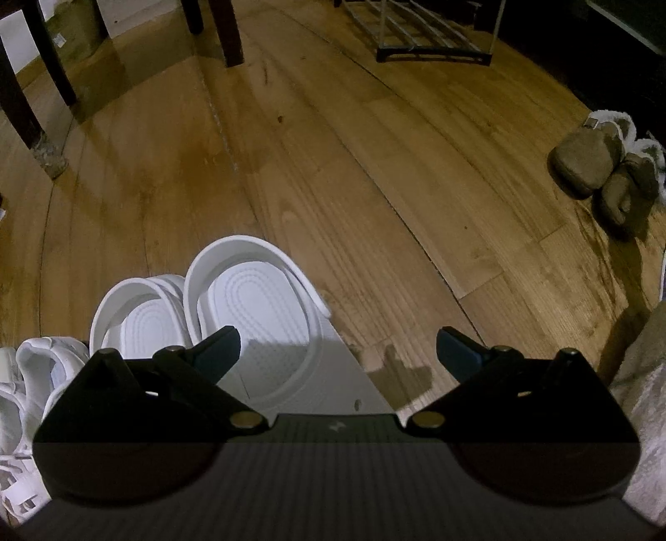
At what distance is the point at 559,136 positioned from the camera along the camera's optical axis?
39.4 cm

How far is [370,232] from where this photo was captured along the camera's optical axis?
30.7cm

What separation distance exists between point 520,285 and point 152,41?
1.101 meters

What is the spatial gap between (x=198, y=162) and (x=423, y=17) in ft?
2.359

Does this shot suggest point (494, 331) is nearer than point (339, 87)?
Yes

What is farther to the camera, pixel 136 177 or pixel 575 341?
pixel 136 177

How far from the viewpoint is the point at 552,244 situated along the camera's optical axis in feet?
0.976

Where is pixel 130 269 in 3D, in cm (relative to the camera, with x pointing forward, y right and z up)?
(29.5, -23.0, -0.7)

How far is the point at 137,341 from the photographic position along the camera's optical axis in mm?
210

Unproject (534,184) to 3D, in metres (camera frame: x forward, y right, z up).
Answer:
(0.339, 0.261, 0.103)

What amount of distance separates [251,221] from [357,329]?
6.17 inches

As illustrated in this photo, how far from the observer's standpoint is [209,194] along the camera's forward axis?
13.25 inches

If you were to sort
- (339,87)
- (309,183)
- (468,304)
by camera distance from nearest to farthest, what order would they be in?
1. (468,304)
2. (309,183)
3. (339,87)

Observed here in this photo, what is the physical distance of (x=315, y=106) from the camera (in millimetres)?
410

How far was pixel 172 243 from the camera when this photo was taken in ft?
1.010

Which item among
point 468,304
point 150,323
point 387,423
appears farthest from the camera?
point 468,304

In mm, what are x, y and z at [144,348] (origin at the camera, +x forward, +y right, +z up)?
(211, -155, -69)

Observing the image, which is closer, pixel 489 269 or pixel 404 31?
pixel 489 269

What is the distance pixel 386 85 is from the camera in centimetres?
43.9

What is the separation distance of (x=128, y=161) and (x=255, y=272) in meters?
0.346

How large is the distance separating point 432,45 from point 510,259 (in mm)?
523

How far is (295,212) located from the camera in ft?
1.051

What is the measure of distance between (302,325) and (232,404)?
13.5cm
